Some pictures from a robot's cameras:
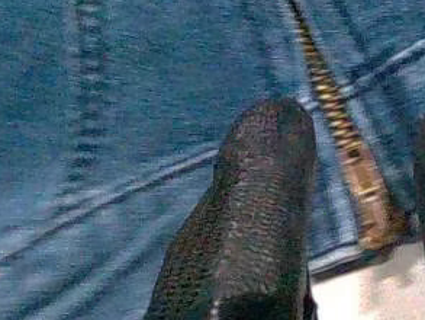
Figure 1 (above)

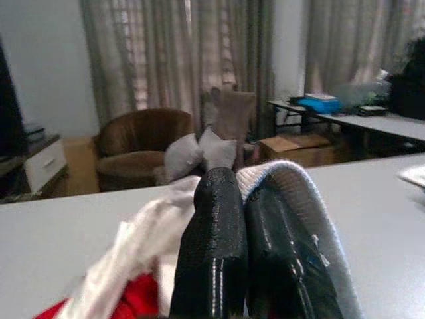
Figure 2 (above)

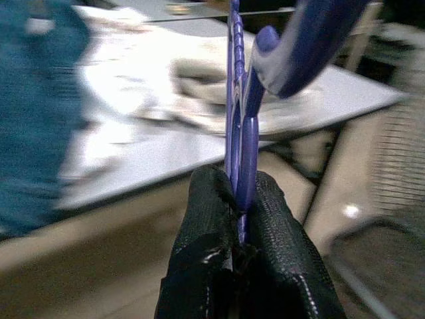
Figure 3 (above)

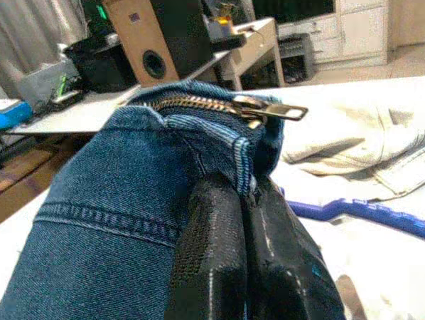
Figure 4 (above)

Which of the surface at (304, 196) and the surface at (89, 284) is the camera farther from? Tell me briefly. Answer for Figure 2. My answer is the surface at (89, 284).
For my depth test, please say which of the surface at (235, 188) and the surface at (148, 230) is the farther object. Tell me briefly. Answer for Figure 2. The surface at (148, 230) lies farther out.
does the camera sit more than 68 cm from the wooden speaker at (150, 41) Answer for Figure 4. yes
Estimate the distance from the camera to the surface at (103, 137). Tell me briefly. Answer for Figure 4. Somewhere near 11.1 cm.
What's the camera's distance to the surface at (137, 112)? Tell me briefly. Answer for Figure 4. Depth: 10.5 cm.
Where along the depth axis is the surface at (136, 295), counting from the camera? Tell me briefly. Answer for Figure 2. It's roughly 30.6 cm from the lens.
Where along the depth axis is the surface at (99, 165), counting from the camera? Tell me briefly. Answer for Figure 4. 10.8 cm.
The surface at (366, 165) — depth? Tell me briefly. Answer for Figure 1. 11.7 cm or so.
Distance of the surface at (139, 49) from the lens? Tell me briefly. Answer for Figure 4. Estimated at 98.8 cm.
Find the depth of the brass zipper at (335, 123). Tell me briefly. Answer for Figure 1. That's 12.2 cm.
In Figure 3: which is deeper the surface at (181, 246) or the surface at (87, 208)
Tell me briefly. That would be the surface at (87, 208).
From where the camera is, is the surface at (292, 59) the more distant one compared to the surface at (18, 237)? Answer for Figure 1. no
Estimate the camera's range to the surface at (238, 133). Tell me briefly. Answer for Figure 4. Somewhere near 8.8 cm.
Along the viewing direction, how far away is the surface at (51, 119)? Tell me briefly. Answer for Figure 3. Depth: 24.5 cm.
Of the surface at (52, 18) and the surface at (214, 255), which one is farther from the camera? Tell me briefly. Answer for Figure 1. The surface at (52, 18) is the more distant one.
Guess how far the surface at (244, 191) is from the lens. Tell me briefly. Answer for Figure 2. It's about 8.1 cm away.
